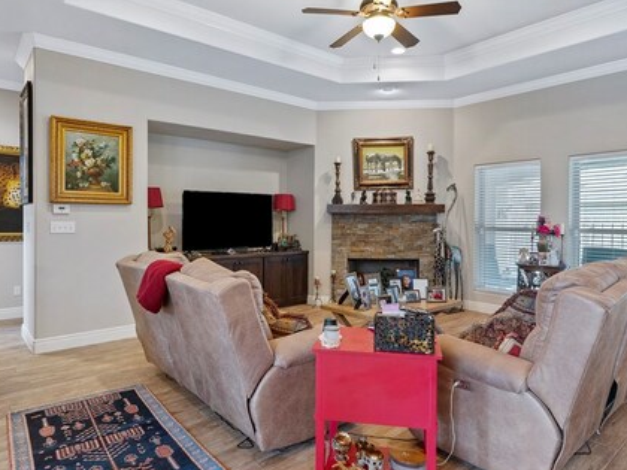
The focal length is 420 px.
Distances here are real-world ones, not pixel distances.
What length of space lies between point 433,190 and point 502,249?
1.25 m

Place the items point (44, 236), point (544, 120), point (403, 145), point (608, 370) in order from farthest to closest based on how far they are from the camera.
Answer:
point (403, 145) > point (544, 120) > point (44, 236) > point (608, 370)

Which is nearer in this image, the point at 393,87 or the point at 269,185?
the point at 393,87

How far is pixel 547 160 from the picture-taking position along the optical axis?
516 centimetres

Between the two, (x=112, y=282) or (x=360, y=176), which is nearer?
(x=112, y=282)

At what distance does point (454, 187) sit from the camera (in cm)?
600

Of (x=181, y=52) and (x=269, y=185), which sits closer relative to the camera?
(x=181, y=52)

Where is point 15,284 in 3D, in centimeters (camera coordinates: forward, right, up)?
(557, -380, -63)

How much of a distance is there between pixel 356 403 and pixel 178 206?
4.55 metres

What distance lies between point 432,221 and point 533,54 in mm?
2502

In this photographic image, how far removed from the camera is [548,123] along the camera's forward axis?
5137mm

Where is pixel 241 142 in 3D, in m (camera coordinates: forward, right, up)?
(6.13, -1.03, 1.34)

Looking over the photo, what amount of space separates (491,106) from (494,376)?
4702 mm

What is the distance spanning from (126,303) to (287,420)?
3.06 m

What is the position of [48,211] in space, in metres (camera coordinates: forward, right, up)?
(4.24, -2.58, 0.24)

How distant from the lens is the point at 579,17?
404 centimetres

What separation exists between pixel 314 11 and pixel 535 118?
3436 mm

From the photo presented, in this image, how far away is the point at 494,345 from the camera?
254cm

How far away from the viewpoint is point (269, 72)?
5.01 metres

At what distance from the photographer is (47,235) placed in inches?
166

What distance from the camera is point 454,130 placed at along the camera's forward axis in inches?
239

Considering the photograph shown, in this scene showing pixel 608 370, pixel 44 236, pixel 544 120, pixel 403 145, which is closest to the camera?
pixel 608 370

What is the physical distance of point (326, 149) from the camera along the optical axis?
6.29m
